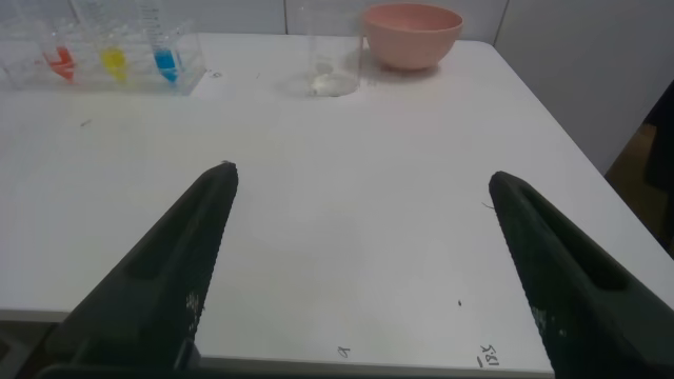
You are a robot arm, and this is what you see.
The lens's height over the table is 21.8 centimeters.
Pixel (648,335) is 15.5 centimeters above the table.
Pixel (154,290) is 15.4 centimeters above the table.
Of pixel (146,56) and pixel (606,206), pixel (606,206) is lower.
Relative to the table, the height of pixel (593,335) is 14.9 centimeters.
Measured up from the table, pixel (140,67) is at 2.8 centimeters.
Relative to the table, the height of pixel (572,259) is 15.1 centimeters.
